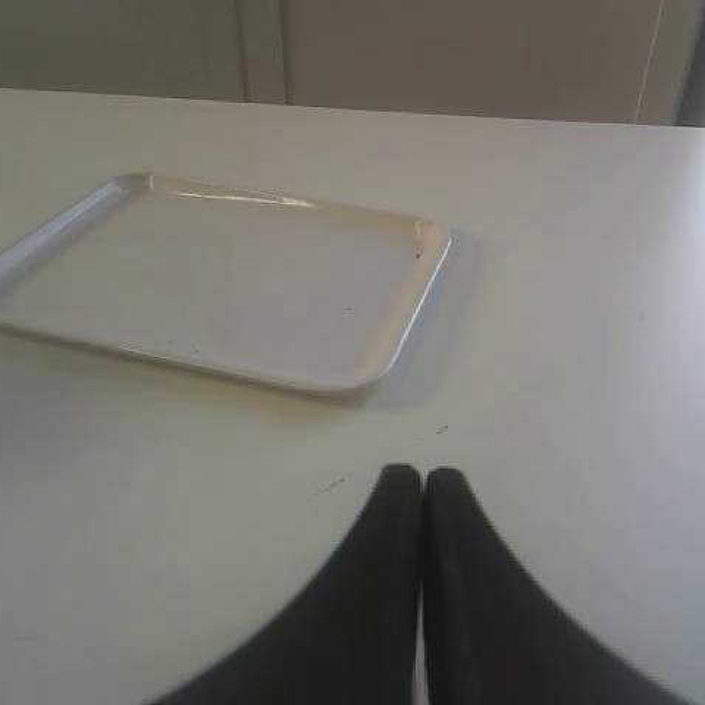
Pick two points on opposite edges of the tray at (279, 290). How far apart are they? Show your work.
Real span ≈ 26.0 cm
Edges: (17, 243), (416, 314)
Apparent span = √((416 - 17)² + (314 - 243)²) = 405 px
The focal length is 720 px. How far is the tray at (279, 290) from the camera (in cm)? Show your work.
Depth = focal length × real span / apparent span = 720 × 26.0 / 405 = 46.2 cm
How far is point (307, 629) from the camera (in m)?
0.07
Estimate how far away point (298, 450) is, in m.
0.33
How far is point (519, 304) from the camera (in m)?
0.43
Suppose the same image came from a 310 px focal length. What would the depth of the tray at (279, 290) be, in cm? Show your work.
Depth = focal length × real span / apparent span = 310 × 26.0 / 405 = 19.9 cm
